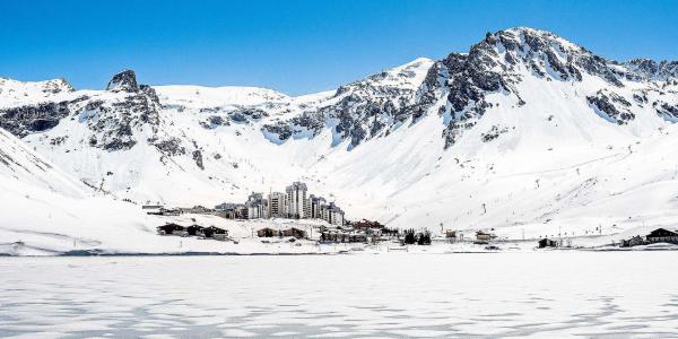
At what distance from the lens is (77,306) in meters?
30.8

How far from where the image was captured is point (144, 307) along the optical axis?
101 feet

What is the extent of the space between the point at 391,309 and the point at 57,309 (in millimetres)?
15304

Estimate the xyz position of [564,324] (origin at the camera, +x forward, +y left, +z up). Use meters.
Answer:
(24.88, -8.53, -5.88)

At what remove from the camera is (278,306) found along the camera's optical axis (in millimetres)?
32250

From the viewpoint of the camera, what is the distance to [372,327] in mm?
24609

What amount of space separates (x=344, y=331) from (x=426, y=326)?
11.4ft

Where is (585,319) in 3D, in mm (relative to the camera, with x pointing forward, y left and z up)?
(26609, -9989, -6057)

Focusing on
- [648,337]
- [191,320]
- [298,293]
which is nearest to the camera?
[648,337]

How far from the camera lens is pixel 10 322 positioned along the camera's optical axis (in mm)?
24188

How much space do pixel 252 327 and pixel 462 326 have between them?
7.85m

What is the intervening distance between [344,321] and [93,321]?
9749mm

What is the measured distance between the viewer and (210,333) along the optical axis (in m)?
22.4

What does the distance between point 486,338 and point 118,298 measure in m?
21.7

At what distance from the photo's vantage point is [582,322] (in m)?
25.5

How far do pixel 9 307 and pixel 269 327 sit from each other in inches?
510

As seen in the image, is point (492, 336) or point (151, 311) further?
point (151, 311)

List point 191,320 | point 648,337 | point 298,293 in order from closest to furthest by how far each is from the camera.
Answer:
point 648,337 → point 191,320 → point 298,293

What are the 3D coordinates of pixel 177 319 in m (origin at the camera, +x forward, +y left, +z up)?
(26.62, 6.52, -6.06)

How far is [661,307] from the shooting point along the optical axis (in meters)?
30.3

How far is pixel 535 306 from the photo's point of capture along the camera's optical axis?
31.9m

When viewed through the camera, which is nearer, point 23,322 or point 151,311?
point 23,322
